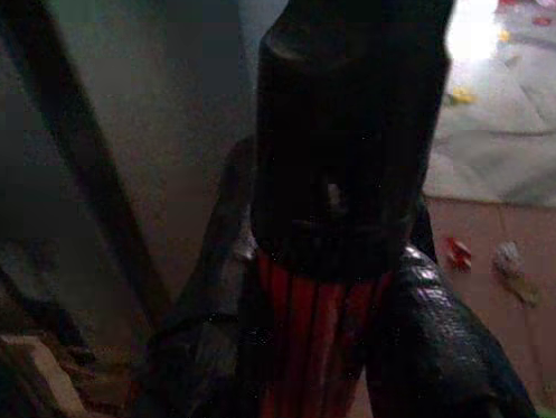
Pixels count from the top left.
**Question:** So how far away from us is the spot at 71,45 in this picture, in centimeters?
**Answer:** Around 42.1 centimeters.

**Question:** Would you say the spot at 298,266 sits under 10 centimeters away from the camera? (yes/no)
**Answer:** Yes.

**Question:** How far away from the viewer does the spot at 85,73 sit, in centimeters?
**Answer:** Around 44.7 centimeters.

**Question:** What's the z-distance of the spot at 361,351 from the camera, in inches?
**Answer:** Around 3.0 inches.

